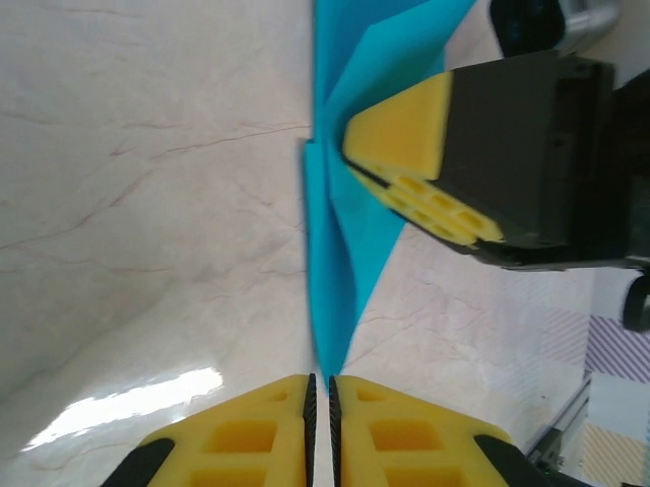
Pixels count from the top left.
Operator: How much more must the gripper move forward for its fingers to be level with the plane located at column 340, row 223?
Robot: Still 7.2 centimeters.
